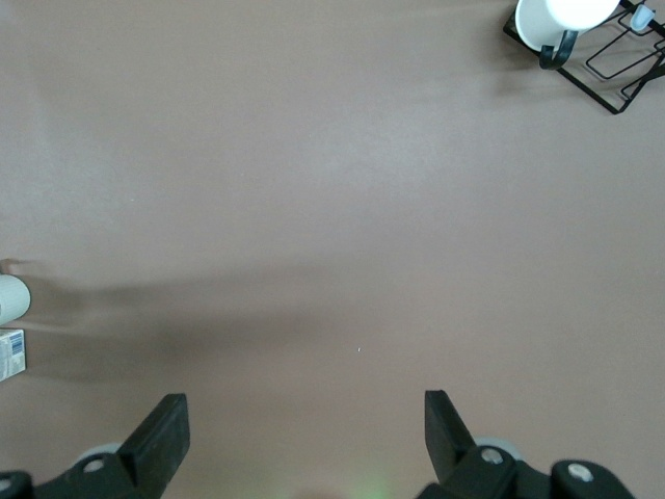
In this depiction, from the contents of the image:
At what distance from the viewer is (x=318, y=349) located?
2.186ft

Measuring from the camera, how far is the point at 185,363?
2.205 ft

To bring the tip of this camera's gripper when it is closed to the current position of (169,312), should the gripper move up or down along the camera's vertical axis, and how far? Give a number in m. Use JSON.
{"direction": "down", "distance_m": 0.041}

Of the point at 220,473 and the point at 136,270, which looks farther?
the point at 220,473

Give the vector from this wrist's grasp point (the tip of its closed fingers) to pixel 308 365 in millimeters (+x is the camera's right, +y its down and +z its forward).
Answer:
(-34, 131, 506)

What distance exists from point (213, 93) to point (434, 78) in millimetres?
339

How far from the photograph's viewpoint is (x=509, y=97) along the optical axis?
61.1 cm

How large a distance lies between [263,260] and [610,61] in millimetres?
611

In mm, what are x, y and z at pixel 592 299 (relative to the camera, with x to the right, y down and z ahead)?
(420, 80, 650)

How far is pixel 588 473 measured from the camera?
93mm

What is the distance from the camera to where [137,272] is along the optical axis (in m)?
0.65

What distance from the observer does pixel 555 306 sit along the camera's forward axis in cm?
65.2

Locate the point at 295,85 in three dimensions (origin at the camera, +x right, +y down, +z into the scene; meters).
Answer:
(-0.060, -0.253, 0.613)

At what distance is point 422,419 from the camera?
26.77 inches

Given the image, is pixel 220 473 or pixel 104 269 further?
pixel 220 473

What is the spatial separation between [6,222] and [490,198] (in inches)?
30.63

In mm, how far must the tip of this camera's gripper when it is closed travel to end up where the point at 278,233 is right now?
493

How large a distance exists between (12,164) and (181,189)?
0.27 metres

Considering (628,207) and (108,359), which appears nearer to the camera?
(628,207)

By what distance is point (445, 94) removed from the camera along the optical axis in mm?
612

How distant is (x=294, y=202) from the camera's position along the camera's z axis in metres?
0.64

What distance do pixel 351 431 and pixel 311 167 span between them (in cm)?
44.7

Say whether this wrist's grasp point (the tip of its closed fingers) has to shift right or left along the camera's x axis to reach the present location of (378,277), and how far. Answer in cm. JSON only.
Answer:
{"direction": "right", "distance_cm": 8.1}

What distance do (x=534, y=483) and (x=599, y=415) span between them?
73.4 centimetres

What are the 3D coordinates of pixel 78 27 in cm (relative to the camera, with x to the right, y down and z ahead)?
(-39.0, -34.0, 60.5)
